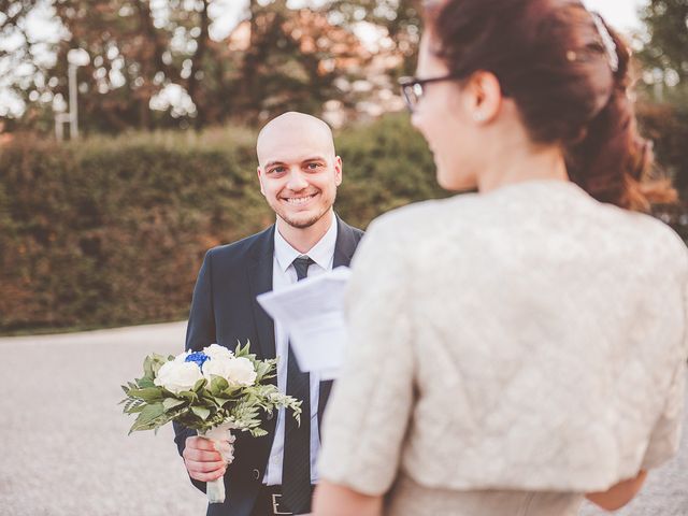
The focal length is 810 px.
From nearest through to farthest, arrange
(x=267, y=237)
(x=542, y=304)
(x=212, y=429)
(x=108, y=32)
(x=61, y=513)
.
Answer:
1. (x=542, y=304)
2. (x=212, y=429)
3. (x=267, y=237)
4. (x=61, y=513)
5. (x=108, y=32)

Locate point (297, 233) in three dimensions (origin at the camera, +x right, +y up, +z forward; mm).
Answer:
(-170, 88, 2967)

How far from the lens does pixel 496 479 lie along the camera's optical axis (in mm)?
1236

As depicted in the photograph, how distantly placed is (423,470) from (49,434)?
24.1ft

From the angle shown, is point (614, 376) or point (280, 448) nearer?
point (614, 376)

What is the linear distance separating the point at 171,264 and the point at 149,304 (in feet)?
2.81

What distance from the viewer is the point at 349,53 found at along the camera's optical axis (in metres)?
24.0

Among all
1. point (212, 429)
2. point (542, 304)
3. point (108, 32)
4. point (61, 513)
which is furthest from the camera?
point (108, 32)

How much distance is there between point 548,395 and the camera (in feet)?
4.04

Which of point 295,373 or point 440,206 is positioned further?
point 295,373

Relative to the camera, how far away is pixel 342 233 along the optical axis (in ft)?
9.93

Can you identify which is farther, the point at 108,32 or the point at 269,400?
the point at 108,32

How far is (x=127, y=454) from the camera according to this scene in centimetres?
721

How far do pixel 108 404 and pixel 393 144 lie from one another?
9.44 meters

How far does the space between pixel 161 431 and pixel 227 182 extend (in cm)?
811

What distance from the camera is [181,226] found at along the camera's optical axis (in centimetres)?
1533

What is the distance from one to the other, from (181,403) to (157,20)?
21498 millimetres

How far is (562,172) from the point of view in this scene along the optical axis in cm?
138

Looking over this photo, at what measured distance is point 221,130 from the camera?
16.1 m

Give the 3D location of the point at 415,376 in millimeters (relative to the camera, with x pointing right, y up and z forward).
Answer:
(107, -178, 1221)

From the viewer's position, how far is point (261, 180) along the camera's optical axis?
3035 millimetres

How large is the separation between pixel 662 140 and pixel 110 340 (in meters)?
11.8

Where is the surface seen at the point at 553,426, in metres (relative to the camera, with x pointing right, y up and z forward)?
(0.32, -0.26, 1.24)
